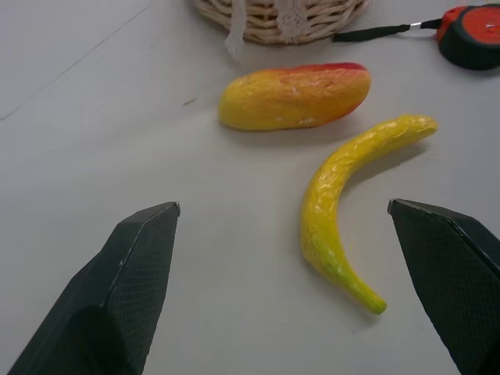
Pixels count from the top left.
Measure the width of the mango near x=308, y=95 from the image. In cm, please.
4.1
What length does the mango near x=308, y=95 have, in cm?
10.4
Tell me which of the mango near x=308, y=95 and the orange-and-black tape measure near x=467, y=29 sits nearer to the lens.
mango
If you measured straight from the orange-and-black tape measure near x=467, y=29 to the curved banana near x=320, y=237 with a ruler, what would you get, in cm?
23.9
